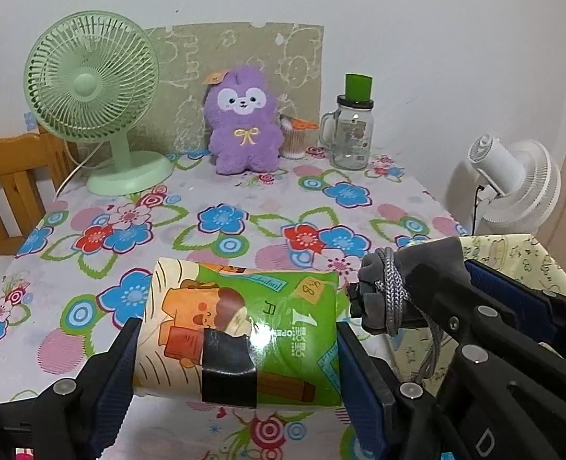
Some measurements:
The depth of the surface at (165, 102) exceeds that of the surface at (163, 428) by 40.1 centimetres.
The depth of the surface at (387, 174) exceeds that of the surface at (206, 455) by 43.0 centimetres.
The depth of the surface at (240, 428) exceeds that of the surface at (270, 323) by 11.4 centimetres.
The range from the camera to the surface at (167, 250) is 39.0 centimetres.
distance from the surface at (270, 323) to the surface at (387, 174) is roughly 58.1 centimetres
